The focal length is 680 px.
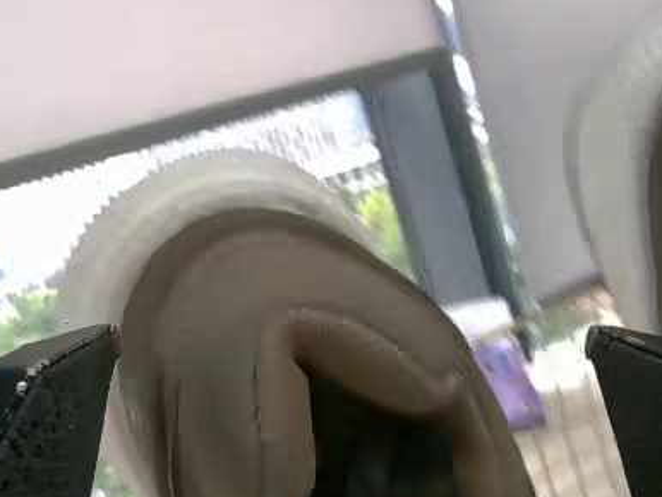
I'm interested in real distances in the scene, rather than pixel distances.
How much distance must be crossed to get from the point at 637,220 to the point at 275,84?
27.54 inches

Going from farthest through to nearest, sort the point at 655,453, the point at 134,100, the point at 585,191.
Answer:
the point at 134,100 > the point at 585,191 > the point at 655,453

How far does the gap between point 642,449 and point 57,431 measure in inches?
3.00

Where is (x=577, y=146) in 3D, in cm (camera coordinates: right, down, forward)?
(8.1, -3.4, 23.1)

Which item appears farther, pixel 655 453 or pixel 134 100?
pixel 134 100

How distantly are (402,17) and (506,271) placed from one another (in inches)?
15.18

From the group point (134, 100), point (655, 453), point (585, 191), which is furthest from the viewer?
point (134, 100)

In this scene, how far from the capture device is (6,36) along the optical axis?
73.6cm

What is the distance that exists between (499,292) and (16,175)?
0.678 metres

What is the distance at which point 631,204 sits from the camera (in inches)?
8.06

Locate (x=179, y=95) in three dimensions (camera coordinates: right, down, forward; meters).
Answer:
(-0.182, -0.183, 0.812)

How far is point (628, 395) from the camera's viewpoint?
96 mm

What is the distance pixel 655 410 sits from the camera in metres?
0.088

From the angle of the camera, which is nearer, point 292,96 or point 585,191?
point 585,191

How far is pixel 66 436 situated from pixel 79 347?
0.54 inches

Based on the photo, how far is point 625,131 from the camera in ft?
0.677

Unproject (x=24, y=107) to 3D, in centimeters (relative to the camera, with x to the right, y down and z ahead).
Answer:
(-34.5, -16.0, 75.1)

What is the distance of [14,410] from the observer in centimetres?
6.9

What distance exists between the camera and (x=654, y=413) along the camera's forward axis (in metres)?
0.089

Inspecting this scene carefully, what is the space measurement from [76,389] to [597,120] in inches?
7.38

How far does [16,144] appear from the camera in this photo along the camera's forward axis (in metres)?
0.752

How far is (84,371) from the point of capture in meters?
0.087
